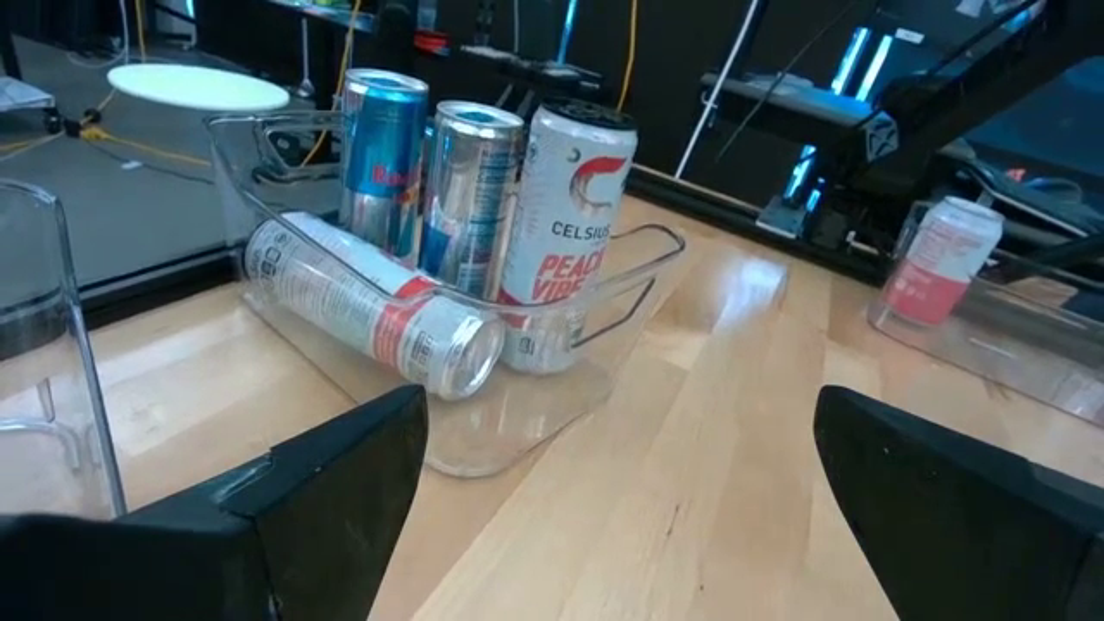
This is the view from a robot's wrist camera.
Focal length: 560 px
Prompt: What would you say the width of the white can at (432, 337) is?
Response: around 5.4 cm

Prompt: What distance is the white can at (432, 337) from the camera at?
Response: around 28.7 cm

